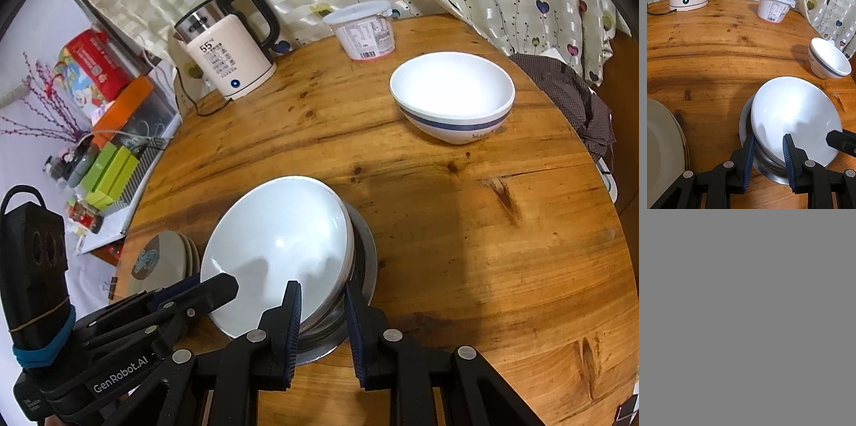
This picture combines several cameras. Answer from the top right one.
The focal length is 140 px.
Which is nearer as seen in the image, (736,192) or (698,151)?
(736,192)

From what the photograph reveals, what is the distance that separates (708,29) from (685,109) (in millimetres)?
212

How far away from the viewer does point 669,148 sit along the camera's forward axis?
11.9cm

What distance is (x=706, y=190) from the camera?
68 mm

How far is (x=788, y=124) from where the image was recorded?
0.173 metres

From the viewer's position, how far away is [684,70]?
0.678 feet

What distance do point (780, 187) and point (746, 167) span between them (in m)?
0.106

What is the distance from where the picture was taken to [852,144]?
10.0 centimetres

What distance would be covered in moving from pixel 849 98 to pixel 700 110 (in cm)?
33.3

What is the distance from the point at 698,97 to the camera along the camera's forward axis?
0.621ft

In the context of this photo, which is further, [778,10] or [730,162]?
[778,10]

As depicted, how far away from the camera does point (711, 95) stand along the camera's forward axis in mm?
197

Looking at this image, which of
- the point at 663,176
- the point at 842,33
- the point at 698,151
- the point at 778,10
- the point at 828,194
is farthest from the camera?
the point at 842,33

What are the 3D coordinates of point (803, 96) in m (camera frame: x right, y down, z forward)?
(0.070, -0.011, 0.172)

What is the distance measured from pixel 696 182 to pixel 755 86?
179mm

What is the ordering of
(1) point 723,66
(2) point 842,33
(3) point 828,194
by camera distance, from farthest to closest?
1. (2) point 842,33
2. (1) point 723,66
3. (3) point 828,194

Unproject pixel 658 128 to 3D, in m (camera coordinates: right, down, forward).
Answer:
(-0.107, 0.027, 0.126)

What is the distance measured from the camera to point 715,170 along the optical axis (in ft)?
0.245

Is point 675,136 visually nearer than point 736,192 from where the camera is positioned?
No

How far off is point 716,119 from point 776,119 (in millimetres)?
80

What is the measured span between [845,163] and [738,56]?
28.9 cm

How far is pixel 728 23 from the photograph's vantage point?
1.020ft

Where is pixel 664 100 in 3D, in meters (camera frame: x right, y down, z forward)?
(-0.132, -0.005, 0.173)
